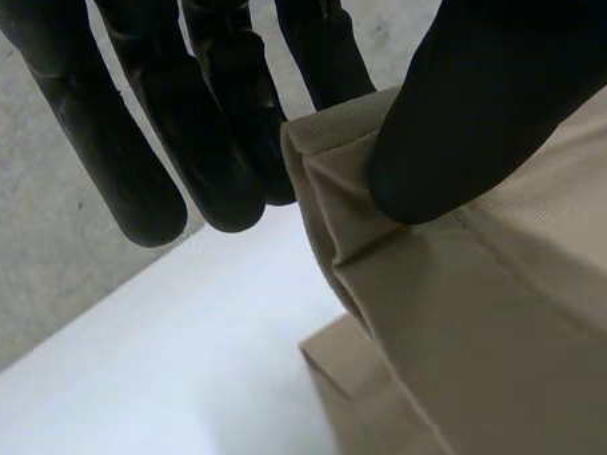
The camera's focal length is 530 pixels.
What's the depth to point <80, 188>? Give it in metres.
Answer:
0.611 m.
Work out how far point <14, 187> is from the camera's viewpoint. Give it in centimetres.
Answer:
58.3 cm.
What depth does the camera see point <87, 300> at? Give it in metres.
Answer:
0.635 m.
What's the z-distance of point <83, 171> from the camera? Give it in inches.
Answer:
24.0 in.
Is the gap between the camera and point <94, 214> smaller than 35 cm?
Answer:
Nope.
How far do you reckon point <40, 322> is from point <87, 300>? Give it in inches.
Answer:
2.3 in.
